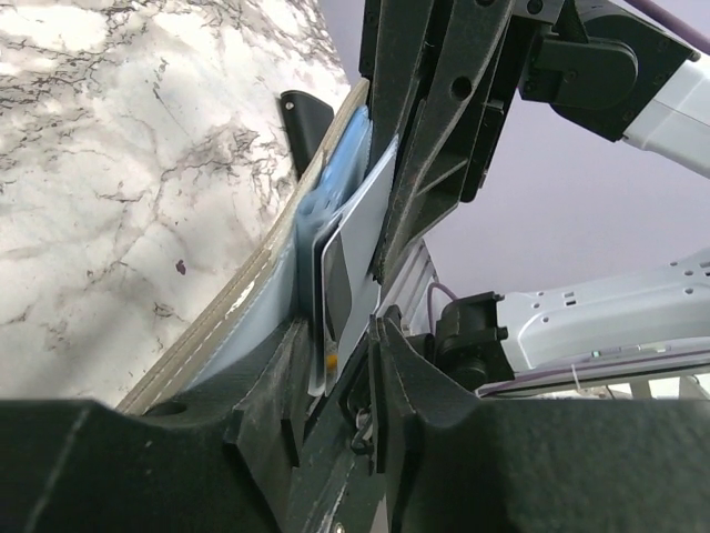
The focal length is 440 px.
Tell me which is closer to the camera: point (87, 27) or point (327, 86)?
point (87, 27)

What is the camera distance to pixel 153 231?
267mm

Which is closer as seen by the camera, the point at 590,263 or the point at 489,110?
the point at 489,110

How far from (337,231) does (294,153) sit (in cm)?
34.1

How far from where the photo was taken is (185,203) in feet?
0.975

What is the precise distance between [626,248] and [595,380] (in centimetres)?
22.3

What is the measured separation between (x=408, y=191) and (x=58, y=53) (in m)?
0.218

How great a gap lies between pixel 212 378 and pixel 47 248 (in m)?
0.172

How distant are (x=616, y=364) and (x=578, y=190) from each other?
29.3 centimetres

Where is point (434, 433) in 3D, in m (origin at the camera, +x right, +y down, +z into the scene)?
(0.007, 0.015, 0.042)

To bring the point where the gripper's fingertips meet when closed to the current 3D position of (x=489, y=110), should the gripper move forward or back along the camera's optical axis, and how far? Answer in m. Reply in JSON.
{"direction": "forward", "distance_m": 0.047}

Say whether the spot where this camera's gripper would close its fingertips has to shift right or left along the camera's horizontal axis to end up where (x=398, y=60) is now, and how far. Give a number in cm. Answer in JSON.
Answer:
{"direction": "right", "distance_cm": 2.2}

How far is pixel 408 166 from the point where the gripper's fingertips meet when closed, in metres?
0.069

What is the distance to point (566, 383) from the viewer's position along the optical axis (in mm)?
724

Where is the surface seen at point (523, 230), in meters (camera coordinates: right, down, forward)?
(0.259, -0.065, 0.683)

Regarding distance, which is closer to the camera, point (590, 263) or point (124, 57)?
point (124, 57)

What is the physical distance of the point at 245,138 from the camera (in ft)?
1.237

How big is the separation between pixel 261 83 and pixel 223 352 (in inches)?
15.20

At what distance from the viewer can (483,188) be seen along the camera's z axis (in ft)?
2.220

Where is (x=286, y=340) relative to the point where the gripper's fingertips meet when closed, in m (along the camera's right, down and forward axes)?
(-0.012, -0.001, -0.034)

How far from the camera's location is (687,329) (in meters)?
0.349

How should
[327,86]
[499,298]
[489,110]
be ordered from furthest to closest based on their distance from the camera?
[327,86] > [499,298] > [489,110]

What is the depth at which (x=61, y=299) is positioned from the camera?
0.209m

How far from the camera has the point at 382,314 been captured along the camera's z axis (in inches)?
21.54

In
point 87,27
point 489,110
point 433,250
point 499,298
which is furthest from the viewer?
point 433,250

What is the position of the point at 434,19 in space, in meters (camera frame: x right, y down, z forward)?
(0.030, -0.099, 0.169)

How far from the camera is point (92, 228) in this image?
0.232 m
